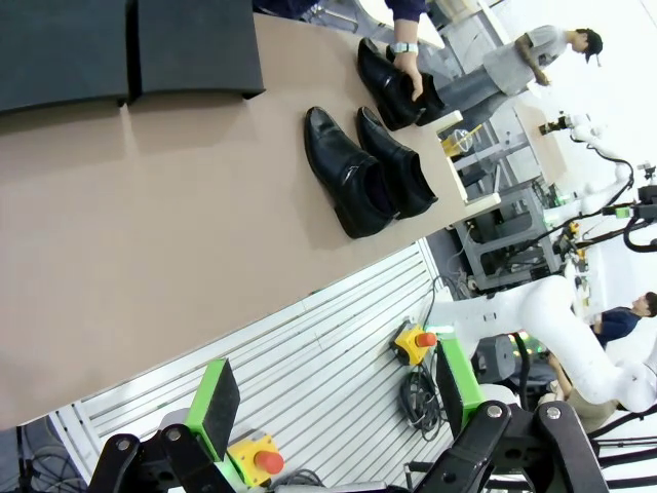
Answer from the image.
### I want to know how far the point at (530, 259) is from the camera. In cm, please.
255.1 cm

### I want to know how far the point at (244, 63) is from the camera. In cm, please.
53.4 cm

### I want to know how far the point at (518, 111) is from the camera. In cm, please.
214.3 cm

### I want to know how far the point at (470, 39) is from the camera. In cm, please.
349.7 cm

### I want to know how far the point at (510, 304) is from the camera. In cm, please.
83.5 cm

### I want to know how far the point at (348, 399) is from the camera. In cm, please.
78.0 cm

